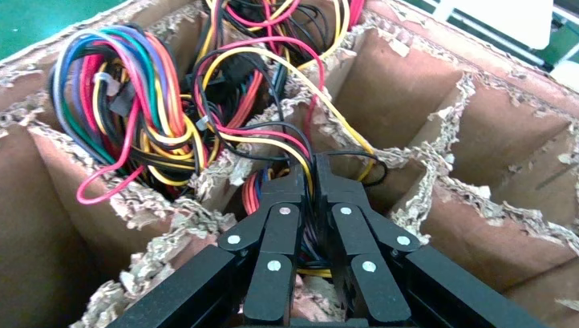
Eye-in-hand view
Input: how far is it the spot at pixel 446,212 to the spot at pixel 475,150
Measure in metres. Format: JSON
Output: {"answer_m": 0.107}
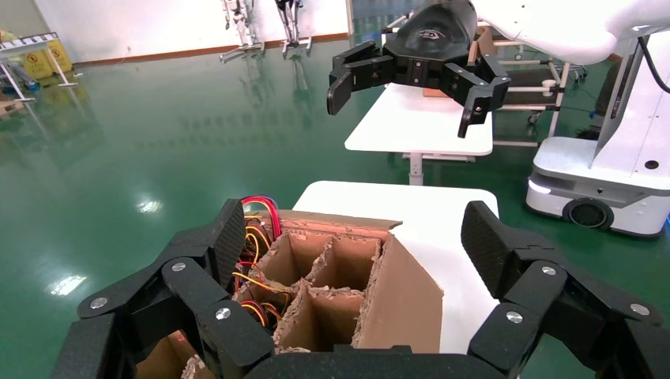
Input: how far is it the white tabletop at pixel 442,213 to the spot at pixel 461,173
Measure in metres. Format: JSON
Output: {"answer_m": 1.379}
